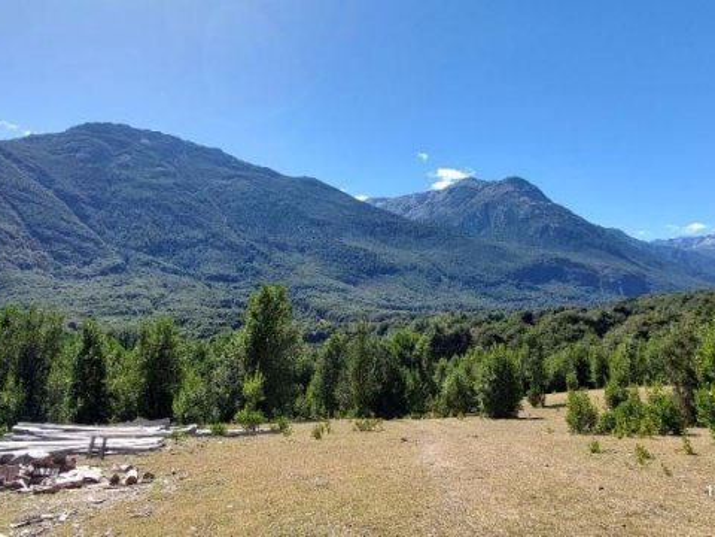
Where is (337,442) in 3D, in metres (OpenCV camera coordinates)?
(-0.91, 7.46, 22.94)

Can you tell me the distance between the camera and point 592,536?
10060 mm

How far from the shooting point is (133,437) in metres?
22.4

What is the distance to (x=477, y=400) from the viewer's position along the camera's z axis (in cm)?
4454

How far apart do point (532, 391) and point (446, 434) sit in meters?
30.4

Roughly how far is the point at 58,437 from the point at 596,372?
208ft

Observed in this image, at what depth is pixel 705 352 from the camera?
77.7 feet

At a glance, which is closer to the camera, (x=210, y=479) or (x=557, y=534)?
(x=557, y=534)

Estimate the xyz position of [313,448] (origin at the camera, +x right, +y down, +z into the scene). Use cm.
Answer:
(-178, 711, 2109)

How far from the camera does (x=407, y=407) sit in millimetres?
58858

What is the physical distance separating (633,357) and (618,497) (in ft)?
189

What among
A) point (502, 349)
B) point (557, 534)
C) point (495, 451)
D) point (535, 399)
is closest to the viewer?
point (557, 534)

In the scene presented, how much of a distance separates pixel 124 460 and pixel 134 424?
970 cm

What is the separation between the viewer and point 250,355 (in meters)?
38.5

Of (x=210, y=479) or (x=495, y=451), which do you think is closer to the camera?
(x=210, y=479)

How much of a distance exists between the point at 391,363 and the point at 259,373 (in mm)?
26639

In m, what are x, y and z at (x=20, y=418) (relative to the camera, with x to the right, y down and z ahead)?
(-27.87, 12.32, 42.98)

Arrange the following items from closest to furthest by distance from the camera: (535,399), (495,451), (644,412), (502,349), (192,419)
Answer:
(495,451) → (644,412) → (192,419) → (502,349) → (535,399)

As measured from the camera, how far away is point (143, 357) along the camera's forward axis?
4368 centimetres

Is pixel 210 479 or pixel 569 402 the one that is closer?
pixel 210 479

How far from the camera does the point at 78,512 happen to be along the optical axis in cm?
1254

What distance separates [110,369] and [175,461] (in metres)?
29.9

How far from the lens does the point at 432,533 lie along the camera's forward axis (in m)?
10.4
